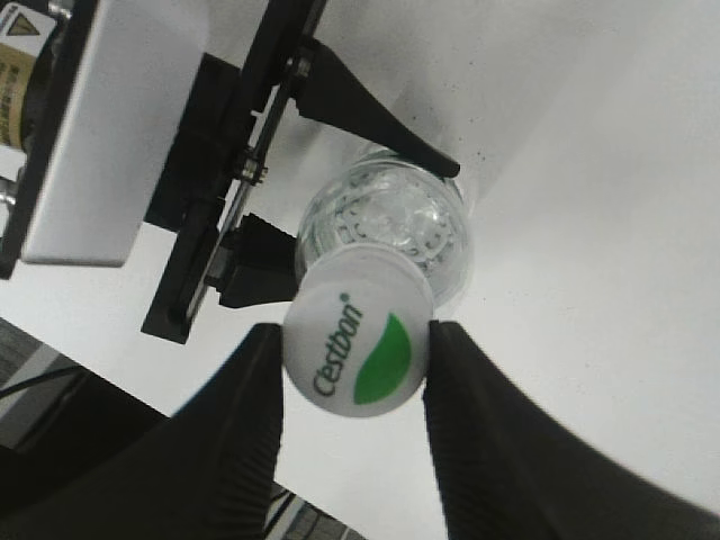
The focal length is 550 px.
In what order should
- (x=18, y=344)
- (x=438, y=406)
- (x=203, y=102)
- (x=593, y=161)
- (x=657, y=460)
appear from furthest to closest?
(x=18, y=344), (x=657, y=460), (x=593, y=161), (x=203, y=102), (x=438, y=406)

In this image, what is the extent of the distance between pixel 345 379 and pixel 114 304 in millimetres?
246

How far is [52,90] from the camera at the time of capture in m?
0.117

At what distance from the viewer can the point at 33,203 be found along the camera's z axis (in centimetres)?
12.2

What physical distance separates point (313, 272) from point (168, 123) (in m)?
0.047

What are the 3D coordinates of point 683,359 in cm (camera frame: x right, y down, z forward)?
(16.2, 5.5, 28.1)

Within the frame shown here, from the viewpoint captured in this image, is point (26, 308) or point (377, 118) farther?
point (26, 308)

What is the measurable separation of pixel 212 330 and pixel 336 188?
0.166 meters

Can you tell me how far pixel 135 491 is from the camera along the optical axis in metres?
0.065

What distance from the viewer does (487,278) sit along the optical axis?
284mm

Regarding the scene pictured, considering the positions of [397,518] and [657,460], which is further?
[397,518]

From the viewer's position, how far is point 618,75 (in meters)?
0.251

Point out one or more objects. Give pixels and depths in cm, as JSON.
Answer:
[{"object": "cap", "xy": [358, 348], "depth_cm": 11.3}, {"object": "yellow sticker", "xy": [15, 55], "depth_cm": 17.1}]

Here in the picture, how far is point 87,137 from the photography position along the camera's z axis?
119 mm

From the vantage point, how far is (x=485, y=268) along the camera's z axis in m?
0.282

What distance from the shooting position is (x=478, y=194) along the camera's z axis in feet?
0.896

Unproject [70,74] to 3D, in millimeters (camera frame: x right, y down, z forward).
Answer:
(-60, -36, 115)

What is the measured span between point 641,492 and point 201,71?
6.62 inches
